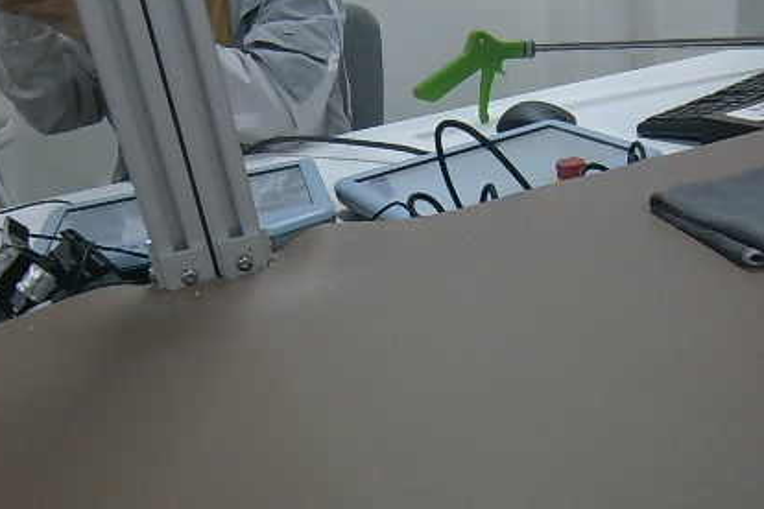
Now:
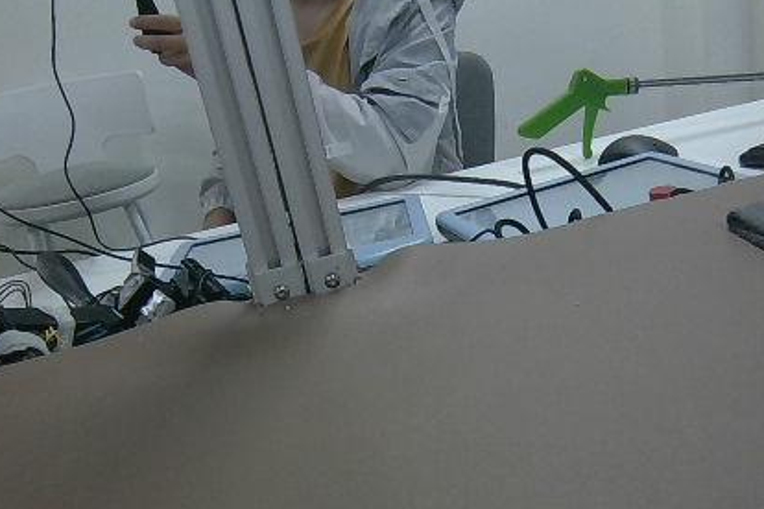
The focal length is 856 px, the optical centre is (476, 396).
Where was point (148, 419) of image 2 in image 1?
[53, 425]
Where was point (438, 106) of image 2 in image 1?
[327, 62]
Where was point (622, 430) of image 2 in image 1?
[578, 433]
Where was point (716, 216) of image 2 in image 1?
[638, 198]
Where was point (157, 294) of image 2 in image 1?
[34, 268]
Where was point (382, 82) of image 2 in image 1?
[267, 35]
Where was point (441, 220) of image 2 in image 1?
[341, 188]
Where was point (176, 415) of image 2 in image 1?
[85, 420]
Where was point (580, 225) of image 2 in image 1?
[500, 205]
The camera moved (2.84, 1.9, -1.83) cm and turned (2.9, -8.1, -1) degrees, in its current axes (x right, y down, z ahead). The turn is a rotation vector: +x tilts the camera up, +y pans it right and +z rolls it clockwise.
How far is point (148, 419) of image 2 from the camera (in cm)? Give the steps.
Same point in image 1: (53, 425)
Lens distortion: small
Corrected for the turn = (53, 425) rotated by (-2.9, 8.1, 1) degrees = (193, 460)
Disparity in x = 193 - 148 = 45 px
Pixels from centre = 193 - 476 = -283 px
Depth = (focal length × move right - pixels from centre × move ahead) / disparity = (856 × 2.84 - (-283) × (-1.83)) / 45 = (2431.04 - 517.89) / 45 = 1913.15 / 45 = 42.5 cm
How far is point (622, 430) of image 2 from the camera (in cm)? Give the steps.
Same point in image 1: (578, 433)
Lens distortion: small
Corrected for the turn = (578, 433) rotated by (-2.9, 8.1, 1) degrees = (703, 481)
Disparity in x = 703 - 622 = 81 px
Pixels from centre = 703 - 476 = 227 px
Depth = (focal length × move right - pixels from centre × move ahead) / disparity = (856 × 2.84 - 227 × (-1.83)) / 81 = (2431.04 - (-415.41)) / 81 = 2846.45 / 81 = 35.1 cm
